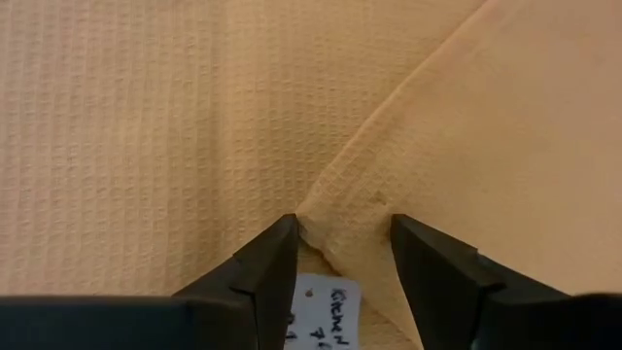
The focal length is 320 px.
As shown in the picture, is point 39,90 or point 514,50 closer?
point 39,90

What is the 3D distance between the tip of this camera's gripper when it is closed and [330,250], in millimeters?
10

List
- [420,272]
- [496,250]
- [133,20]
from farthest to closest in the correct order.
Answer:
[496,250], [133,20], [420,272]

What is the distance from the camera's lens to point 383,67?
0.133m

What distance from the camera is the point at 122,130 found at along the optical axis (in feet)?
0.336

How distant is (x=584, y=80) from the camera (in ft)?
0.514

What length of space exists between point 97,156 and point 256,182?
51 mm

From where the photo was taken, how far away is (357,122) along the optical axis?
12.7 cm

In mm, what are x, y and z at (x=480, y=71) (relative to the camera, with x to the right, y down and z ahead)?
(77, -50, 144)

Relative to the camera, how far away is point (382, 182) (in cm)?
12.4

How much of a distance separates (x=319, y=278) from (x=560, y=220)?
116 millimetres

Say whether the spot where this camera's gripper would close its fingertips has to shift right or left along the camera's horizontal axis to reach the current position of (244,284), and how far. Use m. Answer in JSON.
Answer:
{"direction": "left", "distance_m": 0.024}

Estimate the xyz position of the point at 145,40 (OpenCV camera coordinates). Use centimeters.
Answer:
(-5.9, -4.9, 10.9)

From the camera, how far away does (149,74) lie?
0.353 feet

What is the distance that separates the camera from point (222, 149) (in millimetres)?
113

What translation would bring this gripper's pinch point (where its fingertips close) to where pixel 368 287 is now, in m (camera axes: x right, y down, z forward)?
(0.011, 0.021, 0.009)

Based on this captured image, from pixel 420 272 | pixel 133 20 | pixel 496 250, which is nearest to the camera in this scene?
pixel 420 272

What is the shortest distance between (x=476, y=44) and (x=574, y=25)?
0.203ft

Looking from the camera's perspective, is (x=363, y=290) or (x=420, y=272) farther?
(x=363, y=290)

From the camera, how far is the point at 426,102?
135 mm

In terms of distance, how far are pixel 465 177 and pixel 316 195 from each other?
66 mm

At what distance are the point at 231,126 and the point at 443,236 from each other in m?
0.080

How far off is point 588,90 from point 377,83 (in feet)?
0.375

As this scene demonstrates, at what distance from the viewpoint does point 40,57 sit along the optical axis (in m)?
0.100

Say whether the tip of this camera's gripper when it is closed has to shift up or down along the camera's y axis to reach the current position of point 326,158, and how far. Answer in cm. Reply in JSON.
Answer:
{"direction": "up", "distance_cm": 2.7}

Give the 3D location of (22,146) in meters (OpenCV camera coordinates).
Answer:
(-0.089, -0.010, 0.096)
